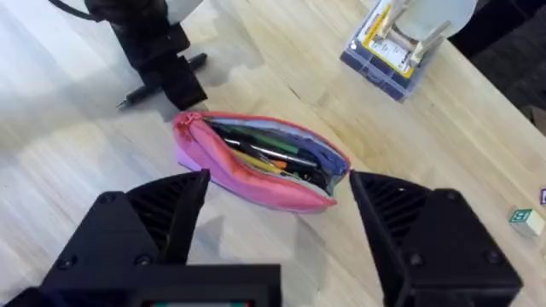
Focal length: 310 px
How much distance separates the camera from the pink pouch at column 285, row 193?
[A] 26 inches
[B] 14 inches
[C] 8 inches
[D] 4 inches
B
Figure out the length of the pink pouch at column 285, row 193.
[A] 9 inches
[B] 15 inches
A
